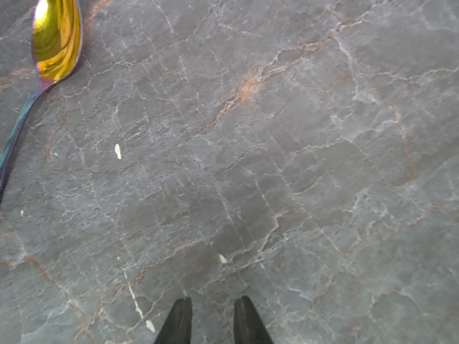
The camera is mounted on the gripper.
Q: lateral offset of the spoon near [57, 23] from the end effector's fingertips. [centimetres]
9.2 centimetres left.
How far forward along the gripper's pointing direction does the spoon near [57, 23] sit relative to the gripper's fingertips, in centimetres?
~9.5 centimetres.
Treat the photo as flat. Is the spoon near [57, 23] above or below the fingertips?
Above.
